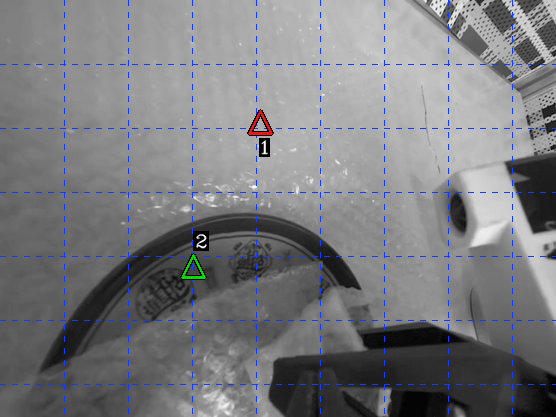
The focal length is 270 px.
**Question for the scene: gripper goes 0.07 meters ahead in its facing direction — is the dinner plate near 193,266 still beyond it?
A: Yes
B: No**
B

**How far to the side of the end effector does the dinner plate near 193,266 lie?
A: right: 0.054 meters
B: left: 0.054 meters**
B

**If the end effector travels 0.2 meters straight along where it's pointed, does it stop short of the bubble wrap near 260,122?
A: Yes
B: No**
B

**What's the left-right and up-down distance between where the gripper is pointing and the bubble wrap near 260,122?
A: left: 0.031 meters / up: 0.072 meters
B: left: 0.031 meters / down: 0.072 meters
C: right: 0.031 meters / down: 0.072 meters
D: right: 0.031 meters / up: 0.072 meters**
A

